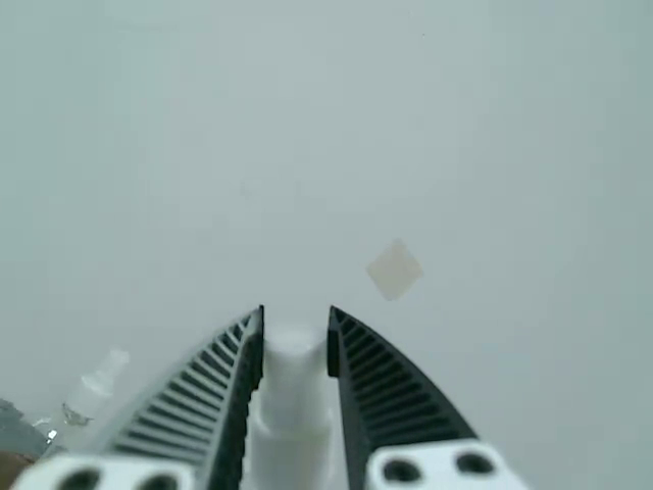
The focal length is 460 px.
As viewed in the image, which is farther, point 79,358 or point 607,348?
point 607,348

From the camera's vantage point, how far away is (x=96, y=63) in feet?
1.363

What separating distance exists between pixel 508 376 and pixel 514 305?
0.091 metres

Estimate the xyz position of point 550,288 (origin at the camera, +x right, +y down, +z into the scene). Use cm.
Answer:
(28.5, 5.2, 58.1)

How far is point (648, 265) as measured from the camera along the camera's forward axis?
0.596 m

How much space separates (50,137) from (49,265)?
0.384 ft

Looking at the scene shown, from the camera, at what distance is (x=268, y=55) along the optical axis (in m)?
0.465

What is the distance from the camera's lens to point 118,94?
16.71 inches

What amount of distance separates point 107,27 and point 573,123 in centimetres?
52.1

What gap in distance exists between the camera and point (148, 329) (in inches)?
18.21

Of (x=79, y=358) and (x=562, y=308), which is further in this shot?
(x=562, y=308)

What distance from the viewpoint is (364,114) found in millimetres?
501

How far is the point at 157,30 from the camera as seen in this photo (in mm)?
425

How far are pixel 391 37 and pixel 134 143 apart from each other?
0.293m

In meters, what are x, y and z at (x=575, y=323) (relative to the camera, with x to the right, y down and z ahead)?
(0.323, 0.097, 0.592)

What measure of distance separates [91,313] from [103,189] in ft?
0.394

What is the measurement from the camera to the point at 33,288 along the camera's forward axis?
42.6 centimetres

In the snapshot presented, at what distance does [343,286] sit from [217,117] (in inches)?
8.74

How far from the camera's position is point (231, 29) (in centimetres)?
44.9

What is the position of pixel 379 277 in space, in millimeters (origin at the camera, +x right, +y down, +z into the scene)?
(64, 34, 528)

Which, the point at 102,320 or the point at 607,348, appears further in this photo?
the point at 607,348
